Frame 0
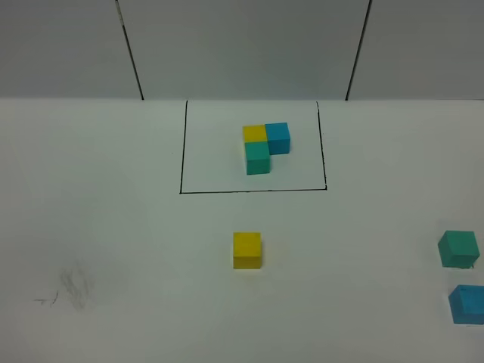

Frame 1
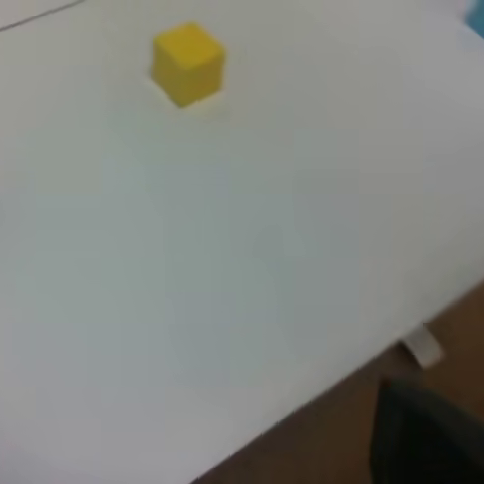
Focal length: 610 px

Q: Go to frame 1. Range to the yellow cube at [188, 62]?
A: ~44.6 centimetres
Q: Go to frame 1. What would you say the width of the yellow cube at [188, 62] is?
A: ~5.6 centimetres
